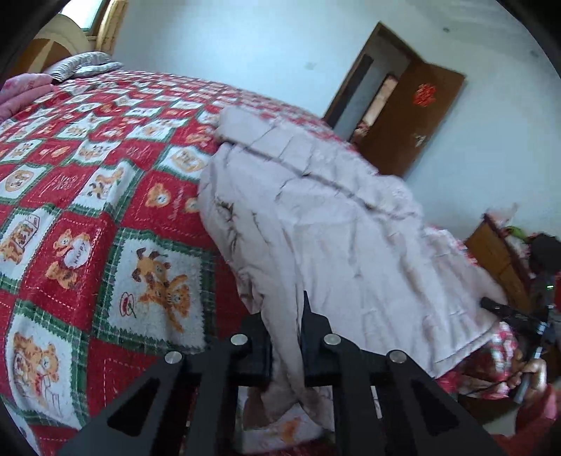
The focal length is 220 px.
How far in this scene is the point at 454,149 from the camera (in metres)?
1.476

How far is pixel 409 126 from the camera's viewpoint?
1.911 m

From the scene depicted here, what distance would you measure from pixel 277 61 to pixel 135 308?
240.6 centimetres

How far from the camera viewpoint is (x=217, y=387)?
55 millimetres

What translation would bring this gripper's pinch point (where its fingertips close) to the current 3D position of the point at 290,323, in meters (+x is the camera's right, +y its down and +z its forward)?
(0.004, 0.003, -0.036)

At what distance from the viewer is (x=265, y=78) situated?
5.756 feet

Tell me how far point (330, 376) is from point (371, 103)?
4.713 m

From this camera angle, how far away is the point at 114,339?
91 millimetres

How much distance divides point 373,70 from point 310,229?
4.518 m

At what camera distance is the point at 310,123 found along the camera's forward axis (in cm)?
86.7

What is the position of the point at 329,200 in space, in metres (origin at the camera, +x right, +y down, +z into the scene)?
(0.061, -0.052, 0.275)

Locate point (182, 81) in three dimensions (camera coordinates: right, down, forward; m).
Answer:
(-0.478, -0.750, 0.728)

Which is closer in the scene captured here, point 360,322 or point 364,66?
point 360,322

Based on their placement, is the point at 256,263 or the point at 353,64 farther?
the point at 353,64

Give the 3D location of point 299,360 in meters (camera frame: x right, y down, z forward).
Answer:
(0.007, 0.051, 0.082)

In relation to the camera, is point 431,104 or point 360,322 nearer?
point 360,322

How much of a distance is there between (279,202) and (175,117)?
352 millimetres

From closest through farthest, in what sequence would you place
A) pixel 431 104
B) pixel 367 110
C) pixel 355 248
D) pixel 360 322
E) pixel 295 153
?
pixel 360 322, pixel 355 248, pixel 295 153, pixel 431 104, pixel 367 110

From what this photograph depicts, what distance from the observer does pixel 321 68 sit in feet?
5.719

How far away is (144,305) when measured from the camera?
0.116 m

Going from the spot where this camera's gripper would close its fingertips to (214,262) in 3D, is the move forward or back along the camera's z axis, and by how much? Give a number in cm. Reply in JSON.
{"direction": "forward", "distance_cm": 3.5}

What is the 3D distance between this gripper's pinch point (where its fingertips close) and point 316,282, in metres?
0.053

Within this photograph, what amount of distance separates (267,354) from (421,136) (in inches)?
98.97

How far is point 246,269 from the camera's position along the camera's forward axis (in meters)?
0.113

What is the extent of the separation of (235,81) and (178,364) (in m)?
2.381

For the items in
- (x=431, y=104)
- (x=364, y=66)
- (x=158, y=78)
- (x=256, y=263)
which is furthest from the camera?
(x=364, y=66)

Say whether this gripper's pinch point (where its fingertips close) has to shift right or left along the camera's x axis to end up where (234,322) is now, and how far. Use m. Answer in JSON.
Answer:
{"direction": "left", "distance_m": 0.033}
